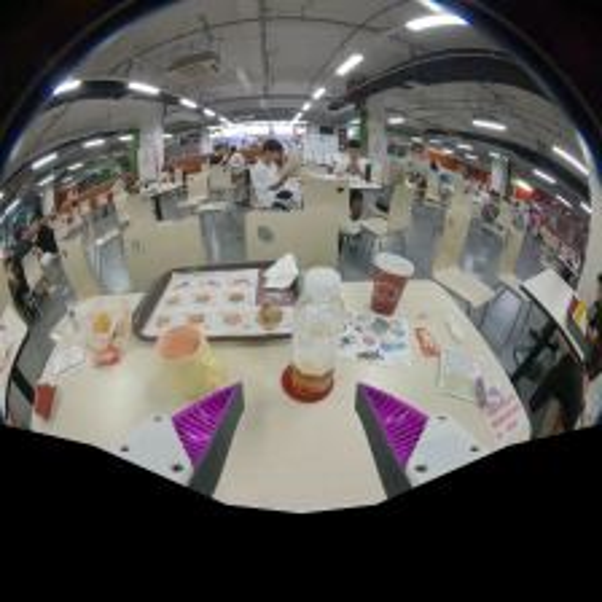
**Dragging the mouse pointer from the bottle @ <318, 326> to the cup in this image, which way would it move, left or right?
[A] right
[B] left**
B

**If a scanner swept across the photo starting from its right edge, which would it reach first, the bottle @ <318, 326> or the cup?
[A] the cup
[B] the bottle**
B

